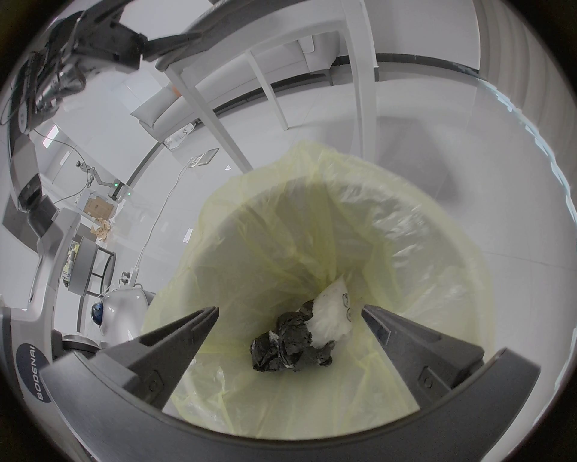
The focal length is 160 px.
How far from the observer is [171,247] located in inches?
22.79

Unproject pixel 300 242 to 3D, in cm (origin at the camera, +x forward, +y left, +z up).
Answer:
(16.9, -1.3, -1.2)

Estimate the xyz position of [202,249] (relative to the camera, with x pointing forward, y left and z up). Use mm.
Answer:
(128, 76, -17)

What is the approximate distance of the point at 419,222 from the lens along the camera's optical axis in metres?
0.080

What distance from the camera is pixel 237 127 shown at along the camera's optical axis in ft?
2.988

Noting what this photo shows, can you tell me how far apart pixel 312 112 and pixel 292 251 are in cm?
78.6

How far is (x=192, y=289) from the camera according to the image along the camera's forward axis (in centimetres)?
11.9

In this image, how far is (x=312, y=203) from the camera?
0.134 meters

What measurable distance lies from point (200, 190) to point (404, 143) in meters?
0.856

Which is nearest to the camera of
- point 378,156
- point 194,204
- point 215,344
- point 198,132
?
point 215,344

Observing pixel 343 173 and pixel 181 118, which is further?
pixel 181 118

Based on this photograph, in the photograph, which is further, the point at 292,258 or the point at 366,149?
the point at 366,149

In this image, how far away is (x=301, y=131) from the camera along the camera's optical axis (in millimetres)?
594

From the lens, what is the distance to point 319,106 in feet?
2.193

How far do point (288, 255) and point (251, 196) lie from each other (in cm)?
8.0

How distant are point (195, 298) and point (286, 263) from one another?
10.7 cm

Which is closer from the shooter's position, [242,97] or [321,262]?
[321,262]

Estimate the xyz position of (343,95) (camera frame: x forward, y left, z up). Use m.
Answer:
(0.653, -0.298, 0.736)

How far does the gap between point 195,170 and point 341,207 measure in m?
1.013

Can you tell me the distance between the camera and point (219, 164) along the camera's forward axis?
0.725 meters

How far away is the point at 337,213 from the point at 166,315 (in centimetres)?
17.1

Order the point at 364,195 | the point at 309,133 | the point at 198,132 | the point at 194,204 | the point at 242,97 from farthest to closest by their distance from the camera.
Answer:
the point at 198,132 > the point at 242,97 > the point at 194,204 > the point at 309,133 > the point at 364,195

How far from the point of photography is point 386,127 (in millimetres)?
439
